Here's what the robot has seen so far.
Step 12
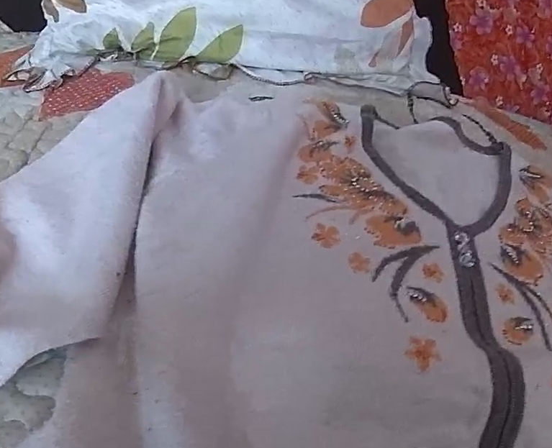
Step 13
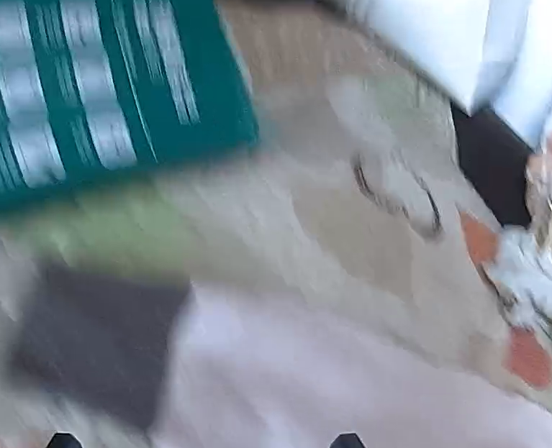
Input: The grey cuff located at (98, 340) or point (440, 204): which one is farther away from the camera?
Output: point (440, 204)
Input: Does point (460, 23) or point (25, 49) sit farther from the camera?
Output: point (460, 23)
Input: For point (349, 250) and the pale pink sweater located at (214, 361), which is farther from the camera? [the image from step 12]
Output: point (349, 250)
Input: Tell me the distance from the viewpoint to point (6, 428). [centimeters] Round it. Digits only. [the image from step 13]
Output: 12
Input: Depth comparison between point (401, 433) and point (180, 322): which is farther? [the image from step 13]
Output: point (401, 433)
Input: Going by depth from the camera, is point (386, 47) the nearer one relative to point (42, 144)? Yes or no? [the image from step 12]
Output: No
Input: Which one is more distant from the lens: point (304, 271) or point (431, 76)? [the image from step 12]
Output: point (431, 76)
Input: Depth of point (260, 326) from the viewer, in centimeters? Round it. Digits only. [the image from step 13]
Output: 21
